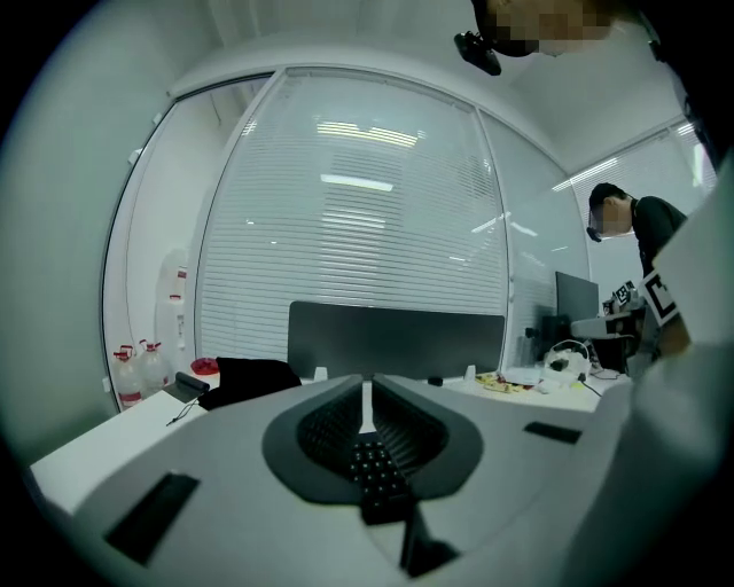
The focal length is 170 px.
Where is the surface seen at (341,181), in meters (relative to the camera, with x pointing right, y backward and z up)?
(-0.092, -0.527, 0.380)

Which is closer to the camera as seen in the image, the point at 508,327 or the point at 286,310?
the point at 286,310

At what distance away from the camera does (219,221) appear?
0.446m

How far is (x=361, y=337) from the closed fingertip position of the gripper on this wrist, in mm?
391

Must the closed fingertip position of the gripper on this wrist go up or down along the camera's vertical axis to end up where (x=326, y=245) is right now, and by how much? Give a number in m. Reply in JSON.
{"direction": "up", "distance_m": 0.197}

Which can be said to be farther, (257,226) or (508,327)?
(508,327)

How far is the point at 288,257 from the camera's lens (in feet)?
1.602

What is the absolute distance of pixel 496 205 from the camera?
0.641 metres

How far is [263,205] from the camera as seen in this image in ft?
1.563

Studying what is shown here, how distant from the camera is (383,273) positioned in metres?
0.539

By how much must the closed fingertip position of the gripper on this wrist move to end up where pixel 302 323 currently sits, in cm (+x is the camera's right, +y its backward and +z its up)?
(-19.4, -35.5, -3.4)

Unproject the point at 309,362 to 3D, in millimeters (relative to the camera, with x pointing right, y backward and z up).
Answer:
(-171, -466, -203)

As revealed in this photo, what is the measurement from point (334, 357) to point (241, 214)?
21.37 inches

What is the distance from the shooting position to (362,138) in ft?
1.806

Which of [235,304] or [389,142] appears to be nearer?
[235,304]

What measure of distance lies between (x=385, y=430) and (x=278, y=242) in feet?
1.778

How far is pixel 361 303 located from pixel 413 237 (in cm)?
28.2

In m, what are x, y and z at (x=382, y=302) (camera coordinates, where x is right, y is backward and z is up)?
(0.044, -0.534, -0.029)

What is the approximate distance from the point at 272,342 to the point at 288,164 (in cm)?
60.1

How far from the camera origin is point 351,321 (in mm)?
489

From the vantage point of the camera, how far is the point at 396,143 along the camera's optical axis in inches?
22.57

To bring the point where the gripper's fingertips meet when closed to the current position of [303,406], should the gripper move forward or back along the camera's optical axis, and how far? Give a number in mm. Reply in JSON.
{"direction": "back", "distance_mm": 45}

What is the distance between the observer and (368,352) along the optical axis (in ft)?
1.625

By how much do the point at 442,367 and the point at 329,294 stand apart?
0.445 metres

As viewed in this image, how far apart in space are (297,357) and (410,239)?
51.4 centimetres
